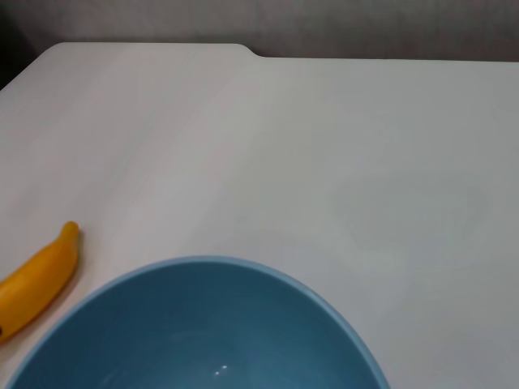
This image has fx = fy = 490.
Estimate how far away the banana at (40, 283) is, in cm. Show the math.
Real size ~ 3.2 cm
Edge pixels: (23, 265), (53, 298)
Size in the image = sqrt((53 - 23)**2 + (298 - 265)**2) = 45 px
Distance = focal length * real size / size in the image = 490 * 3.2 / 45 = 34.8 cm
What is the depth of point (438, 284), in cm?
27.2
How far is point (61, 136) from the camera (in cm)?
54.9
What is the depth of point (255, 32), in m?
0.535
